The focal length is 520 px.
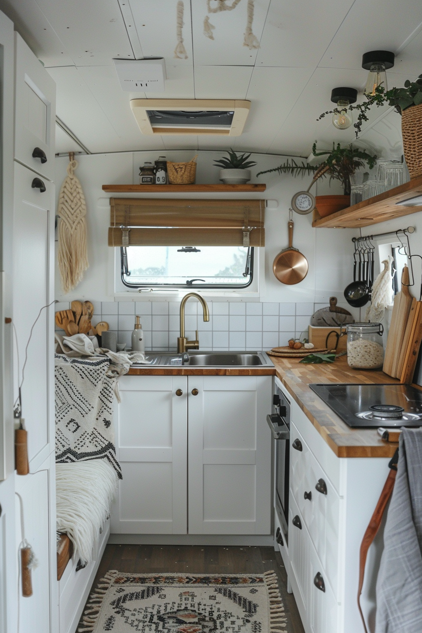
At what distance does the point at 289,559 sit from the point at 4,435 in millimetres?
1542

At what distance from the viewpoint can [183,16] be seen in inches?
64.7

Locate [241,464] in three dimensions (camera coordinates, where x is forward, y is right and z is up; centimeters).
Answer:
(288, 17, -82)

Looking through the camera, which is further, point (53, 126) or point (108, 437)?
point (108, 437)

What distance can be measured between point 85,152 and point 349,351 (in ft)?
6.82

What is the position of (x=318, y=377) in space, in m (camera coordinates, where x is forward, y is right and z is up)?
(2.55, 0.53, -0.30)

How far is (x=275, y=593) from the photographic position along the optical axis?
8.04 ft

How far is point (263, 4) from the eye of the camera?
156cm

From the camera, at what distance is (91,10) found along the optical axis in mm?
1599

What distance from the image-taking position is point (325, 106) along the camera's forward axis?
96.4 inches

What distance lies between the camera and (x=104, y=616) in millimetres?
2287

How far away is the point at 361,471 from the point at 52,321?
1.13m

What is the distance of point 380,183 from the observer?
235cm

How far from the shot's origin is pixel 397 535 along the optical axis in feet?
4.60

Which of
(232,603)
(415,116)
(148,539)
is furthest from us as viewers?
(148,539)

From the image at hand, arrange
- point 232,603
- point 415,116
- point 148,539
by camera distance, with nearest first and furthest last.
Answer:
1. point 415,116
2. point 232,603
3. point 148,539

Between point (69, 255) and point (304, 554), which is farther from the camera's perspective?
point (69, 255)

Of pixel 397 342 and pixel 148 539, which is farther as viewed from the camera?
pixel 148 539

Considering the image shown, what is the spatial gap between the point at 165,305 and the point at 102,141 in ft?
3.57

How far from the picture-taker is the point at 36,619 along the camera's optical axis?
1.63 m

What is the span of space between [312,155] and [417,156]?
1542mm

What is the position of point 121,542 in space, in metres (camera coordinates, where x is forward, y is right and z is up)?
(2.94, -0.51, -1.27)

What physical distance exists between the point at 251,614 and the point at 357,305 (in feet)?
6.17
